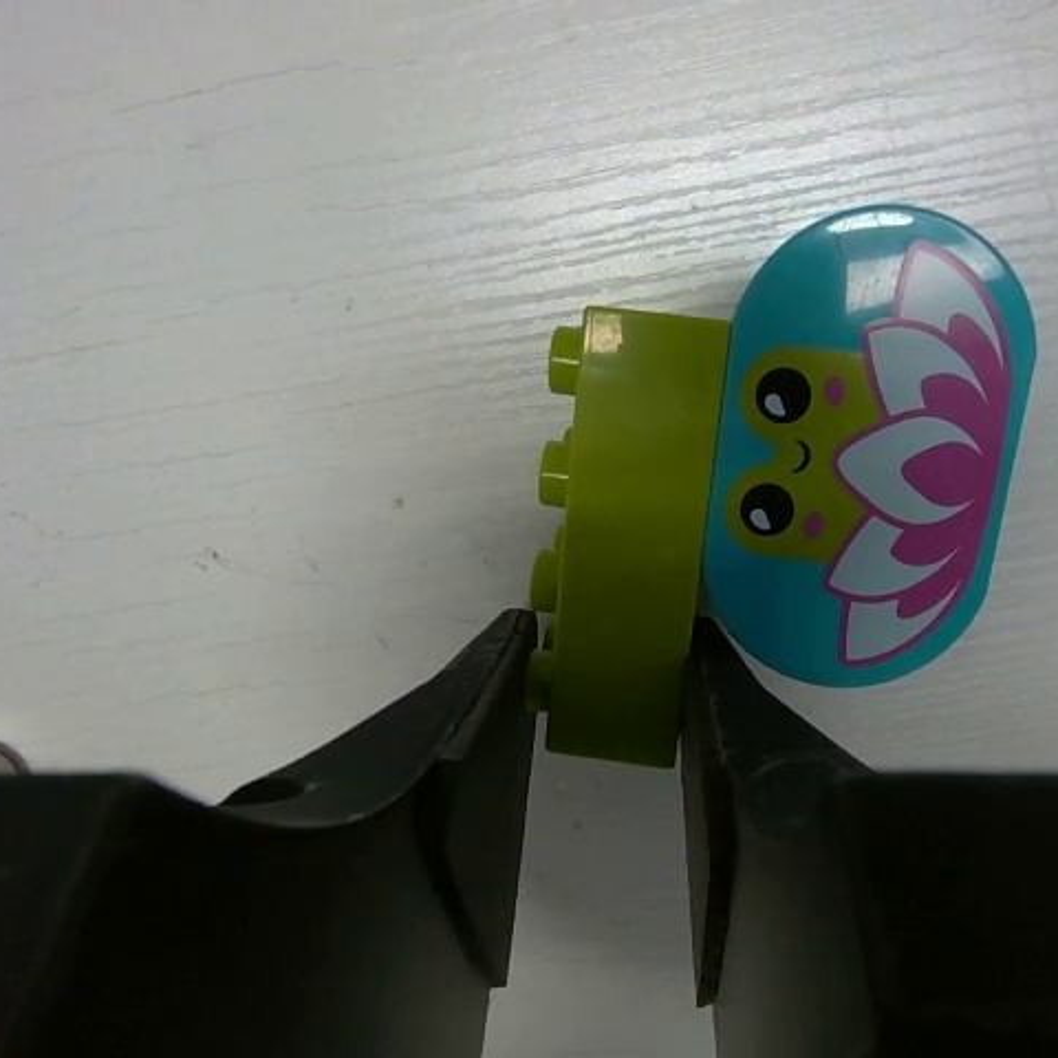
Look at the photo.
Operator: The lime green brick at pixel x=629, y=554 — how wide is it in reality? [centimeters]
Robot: 1.9 cm
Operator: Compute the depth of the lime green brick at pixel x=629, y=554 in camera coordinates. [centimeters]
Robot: 11.8 cm
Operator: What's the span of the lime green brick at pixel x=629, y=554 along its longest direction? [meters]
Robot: 0.064 m
